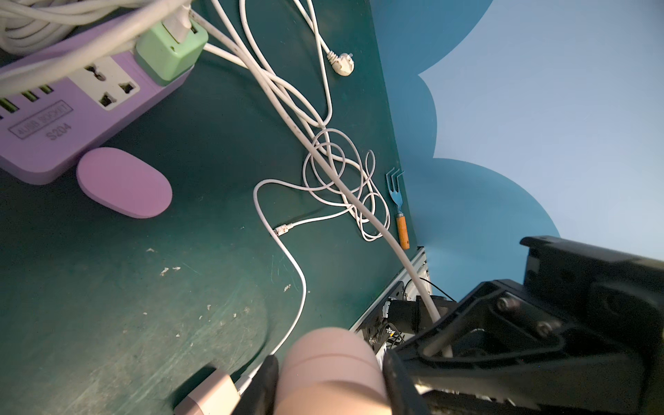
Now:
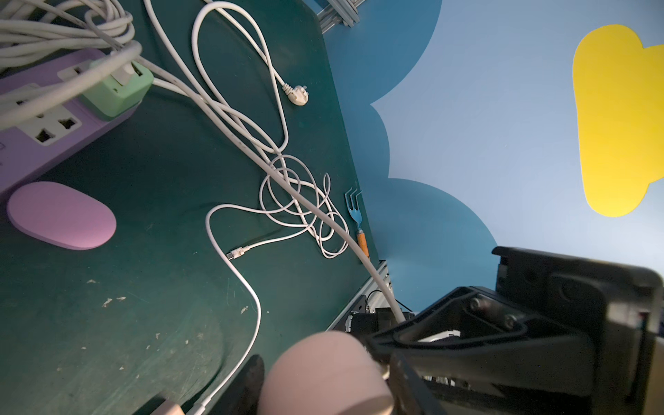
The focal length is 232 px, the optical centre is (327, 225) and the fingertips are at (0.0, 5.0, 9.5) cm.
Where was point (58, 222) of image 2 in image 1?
[121, 189]
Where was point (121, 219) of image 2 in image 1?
[176, 189]
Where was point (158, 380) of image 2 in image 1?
[209, 349]
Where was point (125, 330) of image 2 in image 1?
[180, 299]
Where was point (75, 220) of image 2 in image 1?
[136, 188]
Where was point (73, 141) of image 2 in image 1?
[132, 106]
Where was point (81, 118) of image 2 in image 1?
[139, 82]
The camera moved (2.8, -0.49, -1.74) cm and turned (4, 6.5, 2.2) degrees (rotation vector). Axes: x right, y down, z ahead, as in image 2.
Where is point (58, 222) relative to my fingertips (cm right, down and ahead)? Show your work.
In image 1: (121, 189)
Lens distortion: small
With the camera's turn undone = (121, 189) rotated by (-4, -6.5, -2.2) degrees = (69, 211)
Parallax in x = 69 - 58 = 11 px
Pixels from centre = 69 - 327 = -258 px
Depth = (focal length × move right - pixels from centre × move ahead) / parallax = (232 × 2.8 - (-258) × (-1.74)) / 11 = (649.6 - 448.92) / 11 = 200.68 / 11 = 18.2 cm
Right of the camera = (x - centre x) × depth / focal length = (58 - 327) × 18.2 / 232 = -21.1 cm
Down from the camera = (y - centre y) × depth / focal length = (222 - 225) × 18.2 / 232 = -0.2 cm
Offset = (right, down, depth) - fingertips = (-21.1, -0.2, 18.2) - (0.0, 5.0, 9.5) = (-21.1, -5.2, 8.7) cm
Would closing now pinch that exact spot? no
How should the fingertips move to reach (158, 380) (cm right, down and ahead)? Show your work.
In image 1: (209, 349)
Lens distortion: small, but non-square pixels can throw off triangulation
Estimated depth ≈ 22.9 cm
Right of the camera ≈ -16.7 cm
Down from the camera ≈ 14.2 cm
Offset = (right, down, depth) - fingertips = (-16.7, 14.2, 22.9) - (0.0, 5.0, 9.5) = (-16.7, 9.2, 13.4) cm
Would closing now pinch that exact spot? no
